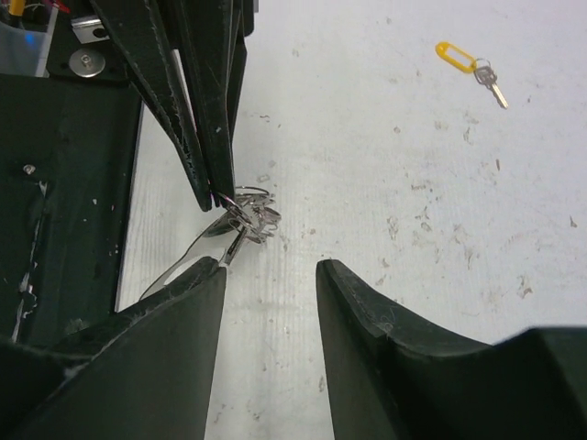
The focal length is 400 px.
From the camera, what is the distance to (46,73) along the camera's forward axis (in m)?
0.340

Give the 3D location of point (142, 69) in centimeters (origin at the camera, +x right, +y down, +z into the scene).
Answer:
(-4.8, -4.8, 12.5)

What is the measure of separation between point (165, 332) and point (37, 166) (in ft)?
0.996

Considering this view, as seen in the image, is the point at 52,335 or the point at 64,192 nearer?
the point at 52,335

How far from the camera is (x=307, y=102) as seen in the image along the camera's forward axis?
1.260 ft

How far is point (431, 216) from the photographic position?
0.373 meters

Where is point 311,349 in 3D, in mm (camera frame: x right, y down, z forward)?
(14, 102, 314)

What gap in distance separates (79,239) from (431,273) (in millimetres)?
295

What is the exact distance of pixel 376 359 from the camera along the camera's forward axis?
2.50 inches

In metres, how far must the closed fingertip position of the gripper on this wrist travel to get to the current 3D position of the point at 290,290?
0.180

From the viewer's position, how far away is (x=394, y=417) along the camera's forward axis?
0.063 m

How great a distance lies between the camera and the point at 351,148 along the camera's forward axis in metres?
0.378

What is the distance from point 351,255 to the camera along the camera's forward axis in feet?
1.132

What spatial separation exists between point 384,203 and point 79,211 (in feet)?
0.854

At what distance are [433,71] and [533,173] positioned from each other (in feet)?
0.484

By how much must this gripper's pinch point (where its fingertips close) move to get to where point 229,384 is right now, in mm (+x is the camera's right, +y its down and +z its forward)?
(-38, 104, 144)

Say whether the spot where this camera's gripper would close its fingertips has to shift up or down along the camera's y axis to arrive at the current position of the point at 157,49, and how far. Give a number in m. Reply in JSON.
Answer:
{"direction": "up", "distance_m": 0.072}

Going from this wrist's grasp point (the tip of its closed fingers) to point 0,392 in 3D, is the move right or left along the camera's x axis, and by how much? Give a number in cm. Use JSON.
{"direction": "left", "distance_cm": 1.7}

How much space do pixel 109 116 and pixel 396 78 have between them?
0.928ft

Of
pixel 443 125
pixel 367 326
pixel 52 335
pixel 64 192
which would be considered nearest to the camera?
pixel 367 326

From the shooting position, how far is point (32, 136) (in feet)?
1.046

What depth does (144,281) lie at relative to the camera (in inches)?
11.95

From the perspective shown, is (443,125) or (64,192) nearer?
(64,192)

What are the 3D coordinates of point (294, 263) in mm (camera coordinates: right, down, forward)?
(1, 36, 332)

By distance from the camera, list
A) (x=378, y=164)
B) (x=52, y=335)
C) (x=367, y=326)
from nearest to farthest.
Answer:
(x=367, y=326)
(x=52, y=335)
(x=378, y=164)

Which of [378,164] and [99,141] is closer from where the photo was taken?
[99,141]

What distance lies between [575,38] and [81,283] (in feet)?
1.973
